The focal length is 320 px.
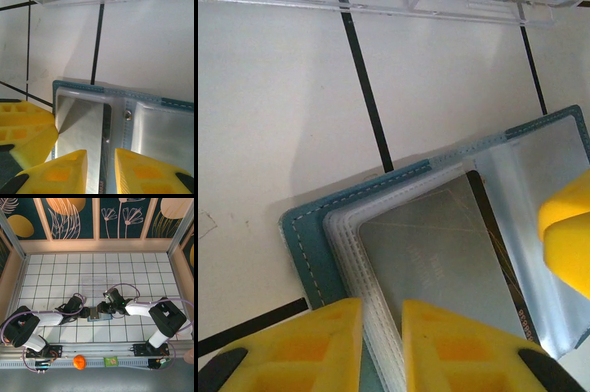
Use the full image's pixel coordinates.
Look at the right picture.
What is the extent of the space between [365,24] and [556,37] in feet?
0.396

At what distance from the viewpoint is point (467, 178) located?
118 mm

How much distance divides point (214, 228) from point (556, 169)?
141 millimetres

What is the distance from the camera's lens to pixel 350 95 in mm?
110

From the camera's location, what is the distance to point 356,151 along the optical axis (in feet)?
0.357

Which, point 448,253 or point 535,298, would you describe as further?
point 535,298

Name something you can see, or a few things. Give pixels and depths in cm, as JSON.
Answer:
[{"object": "credit card", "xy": [435, 253], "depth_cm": 10.8}]

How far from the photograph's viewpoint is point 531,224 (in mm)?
136

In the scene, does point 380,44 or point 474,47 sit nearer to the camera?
point 380,44

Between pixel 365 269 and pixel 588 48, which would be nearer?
pixel 365 269

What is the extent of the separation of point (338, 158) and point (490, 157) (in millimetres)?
61

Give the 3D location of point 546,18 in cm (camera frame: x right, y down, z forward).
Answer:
(8.2, -9.6, 17.8)

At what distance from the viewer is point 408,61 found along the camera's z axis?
0.125 metres

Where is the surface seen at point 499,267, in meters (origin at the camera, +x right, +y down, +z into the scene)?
(0.039, 0.027, 0.123)

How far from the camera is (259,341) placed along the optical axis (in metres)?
0.066

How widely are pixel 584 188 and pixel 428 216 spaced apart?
0.186 feet

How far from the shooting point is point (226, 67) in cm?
9.0

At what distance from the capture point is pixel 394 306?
0.097 meters
